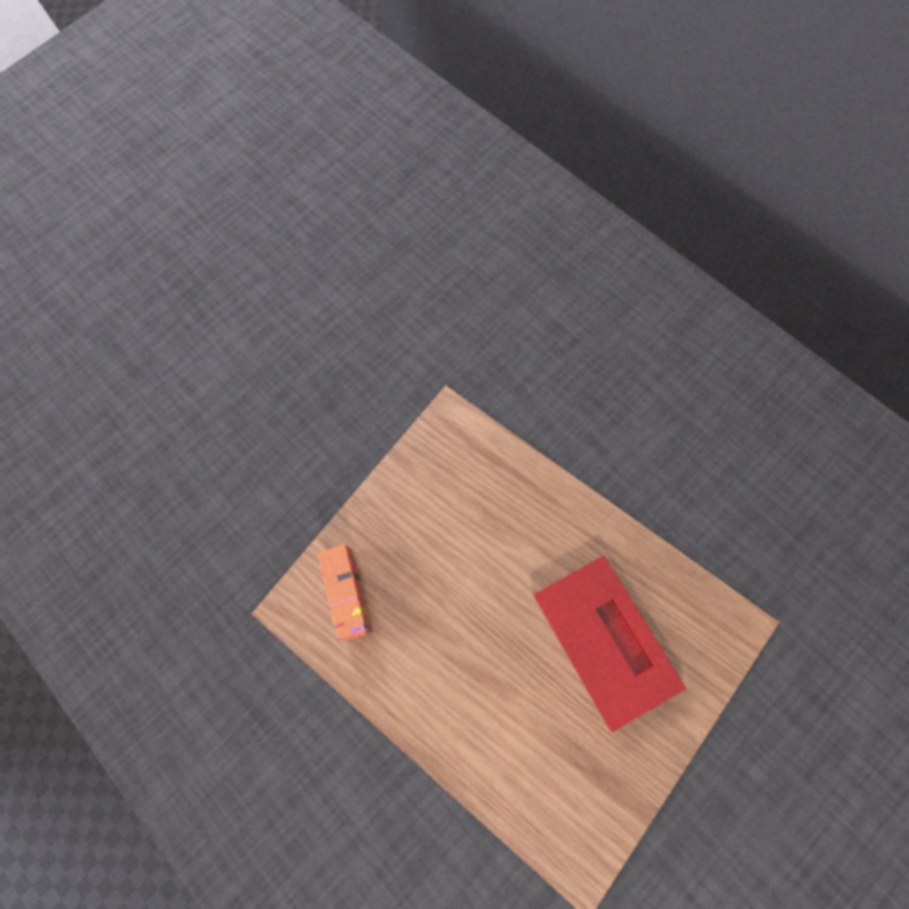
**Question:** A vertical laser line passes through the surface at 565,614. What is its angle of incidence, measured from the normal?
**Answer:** 0°

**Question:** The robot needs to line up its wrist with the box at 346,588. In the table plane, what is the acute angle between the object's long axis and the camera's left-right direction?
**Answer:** 74°

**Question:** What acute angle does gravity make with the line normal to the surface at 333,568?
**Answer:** 0°

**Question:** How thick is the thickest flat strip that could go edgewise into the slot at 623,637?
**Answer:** 0.016 meters

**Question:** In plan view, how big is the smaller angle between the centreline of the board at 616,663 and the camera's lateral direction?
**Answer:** 62°

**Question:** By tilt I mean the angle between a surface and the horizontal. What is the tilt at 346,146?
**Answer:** 0°

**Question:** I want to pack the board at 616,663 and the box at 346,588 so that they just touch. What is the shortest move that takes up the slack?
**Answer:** 0.128 meters

